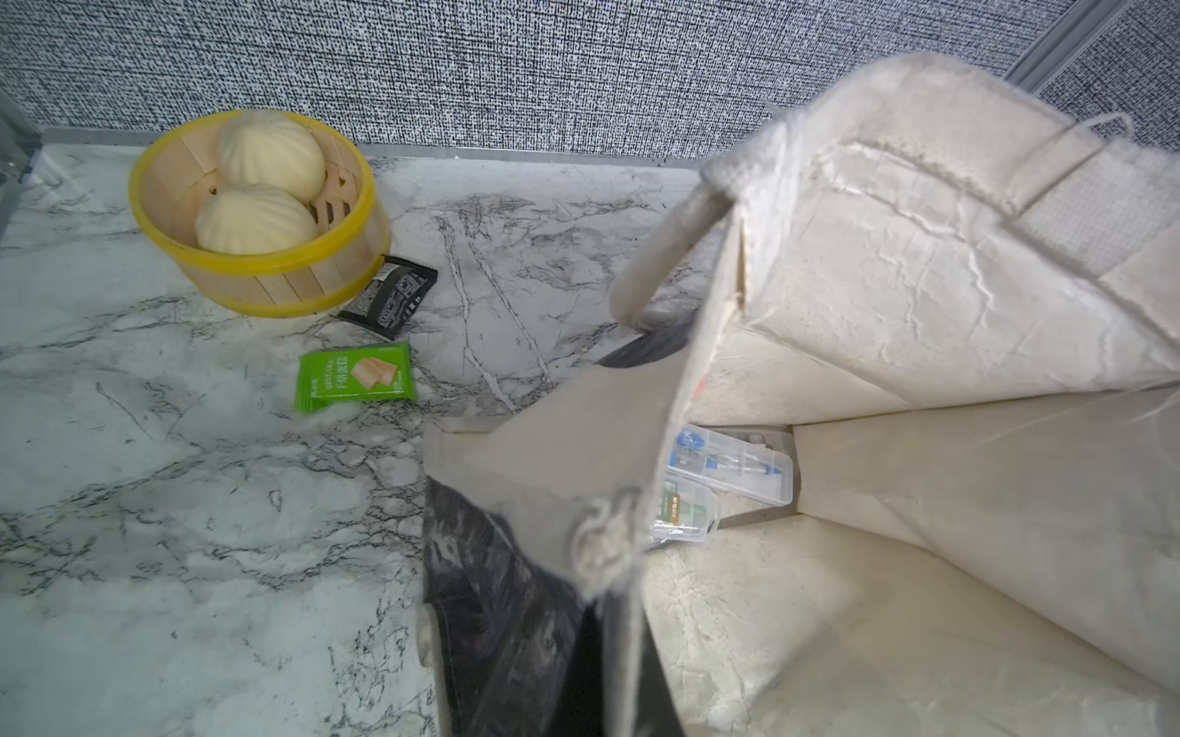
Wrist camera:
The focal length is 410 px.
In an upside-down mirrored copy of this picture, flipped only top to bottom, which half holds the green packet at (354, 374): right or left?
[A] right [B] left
[B]
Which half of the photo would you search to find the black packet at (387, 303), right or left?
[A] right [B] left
[B]
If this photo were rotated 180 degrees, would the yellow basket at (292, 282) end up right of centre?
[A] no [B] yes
[B]
